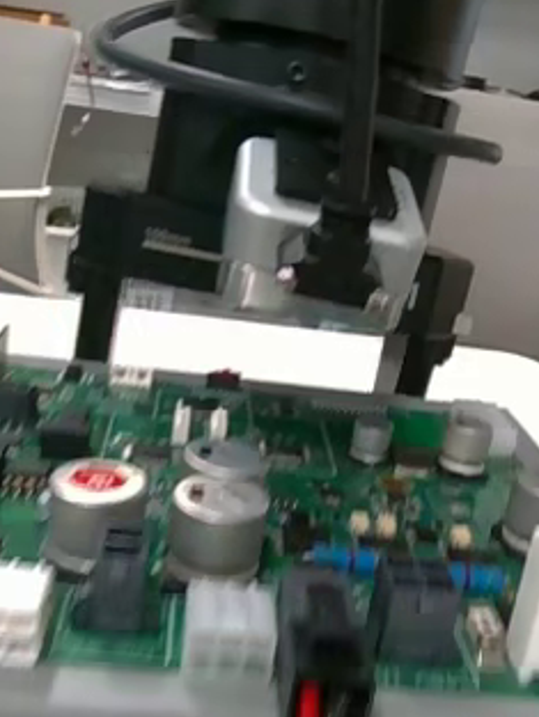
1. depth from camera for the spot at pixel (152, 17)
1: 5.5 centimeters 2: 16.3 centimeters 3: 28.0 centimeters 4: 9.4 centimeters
3
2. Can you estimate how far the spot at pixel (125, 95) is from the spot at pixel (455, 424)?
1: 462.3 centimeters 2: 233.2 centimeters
2
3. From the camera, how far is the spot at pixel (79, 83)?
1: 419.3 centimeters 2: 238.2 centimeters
2
